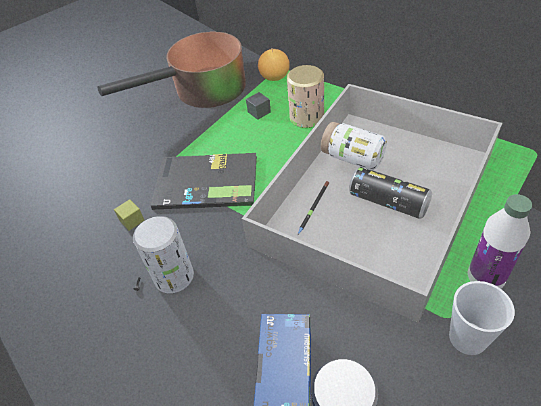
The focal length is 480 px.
| the cup at [481, 313] camera range (centimeters) | 66.3 |
| proximity winner the pen at [313, 207] vs the cube at [258, 105] | pen |
| depth difference (the spot at pixel [234, 90] farther than the spot at pixel [368, 265]) (centimeters) | 31.9 |
| camera-to-can at [306, 95] distance (centimeters) | 94.2 |
| the spot at pixel [119, 202] vs the spot at pixel [116, 55] nearer | spot at pixel [119, 202] |
